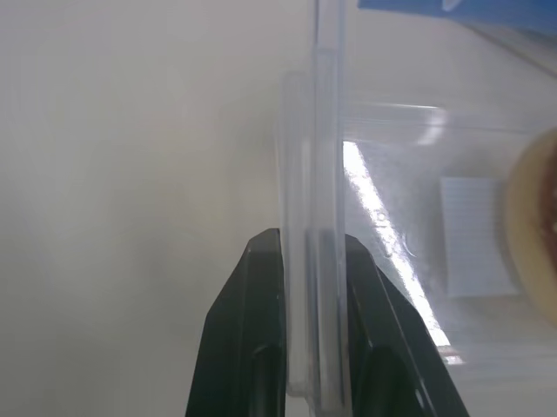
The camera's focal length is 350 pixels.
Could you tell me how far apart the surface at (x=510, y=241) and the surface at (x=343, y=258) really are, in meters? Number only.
0.100

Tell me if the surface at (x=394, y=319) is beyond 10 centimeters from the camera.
no

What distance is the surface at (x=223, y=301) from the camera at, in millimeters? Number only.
68

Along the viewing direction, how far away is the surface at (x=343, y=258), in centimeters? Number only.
7.6

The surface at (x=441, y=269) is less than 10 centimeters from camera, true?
no

